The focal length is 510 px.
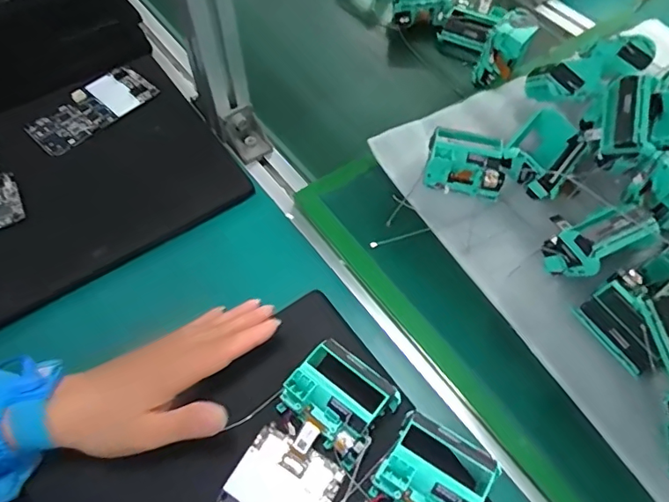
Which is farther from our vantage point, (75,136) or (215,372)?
(75,136)

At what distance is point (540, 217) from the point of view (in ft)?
1.496

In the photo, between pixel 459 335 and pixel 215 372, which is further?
pixel 459 335

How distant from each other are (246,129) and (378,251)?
0.192m

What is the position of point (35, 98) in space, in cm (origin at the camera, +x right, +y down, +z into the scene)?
(-30.6, -15.6, 51.7)

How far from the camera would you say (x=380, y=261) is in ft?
1.465

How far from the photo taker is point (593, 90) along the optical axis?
0.480 meters

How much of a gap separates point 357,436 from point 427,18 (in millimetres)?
516

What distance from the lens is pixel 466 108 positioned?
54.1 centimetres

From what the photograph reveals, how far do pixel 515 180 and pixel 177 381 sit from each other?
34.2cm

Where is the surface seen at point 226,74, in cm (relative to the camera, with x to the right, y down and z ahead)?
(-10.4, -17.1, 48.8)

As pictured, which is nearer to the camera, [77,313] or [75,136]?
[77,313]

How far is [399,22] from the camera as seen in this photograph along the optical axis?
2.046 feet

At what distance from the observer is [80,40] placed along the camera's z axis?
1.714ft

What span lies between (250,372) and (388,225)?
18.1 cm

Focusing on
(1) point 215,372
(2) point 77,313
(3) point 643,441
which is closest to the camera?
(1) point 215,372

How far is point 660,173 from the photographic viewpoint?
41.3 centimetres

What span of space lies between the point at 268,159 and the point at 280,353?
223mm

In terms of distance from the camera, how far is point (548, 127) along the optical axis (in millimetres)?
483

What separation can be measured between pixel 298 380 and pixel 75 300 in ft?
0.745

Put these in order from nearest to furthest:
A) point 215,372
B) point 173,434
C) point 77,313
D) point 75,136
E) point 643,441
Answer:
point 173,434, point 215,372, point 643,441, point 77,313, point 75,136

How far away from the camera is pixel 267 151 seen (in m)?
0.525

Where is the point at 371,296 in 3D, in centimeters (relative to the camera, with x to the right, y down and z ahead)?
(3.4, 4.1, 45.4)
